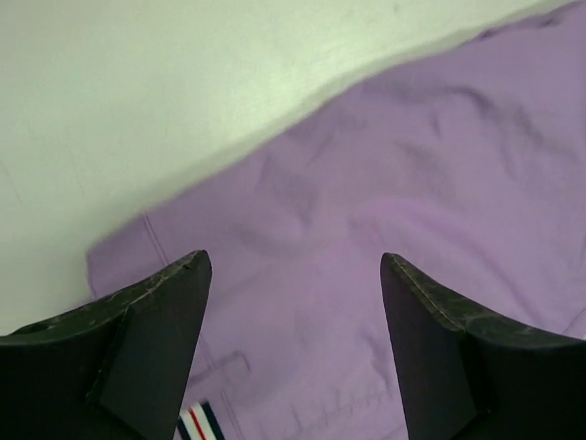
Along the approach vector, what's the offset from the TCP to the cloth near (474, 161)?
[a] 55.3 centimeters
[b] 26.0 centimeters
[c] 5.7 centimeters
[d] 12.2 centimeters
d
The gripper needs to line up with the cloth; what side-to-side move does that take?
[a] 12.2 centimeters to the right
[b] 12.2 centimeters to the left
a
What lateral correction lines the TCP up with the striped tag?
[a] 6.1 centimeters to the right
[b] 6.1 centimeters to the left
b
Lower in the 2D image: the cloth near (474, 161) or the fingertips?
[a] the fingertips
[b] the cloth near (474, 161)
a
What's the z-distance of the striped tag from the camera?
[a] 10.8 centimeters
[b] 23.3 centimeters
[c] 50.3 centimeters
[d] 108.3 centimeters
b
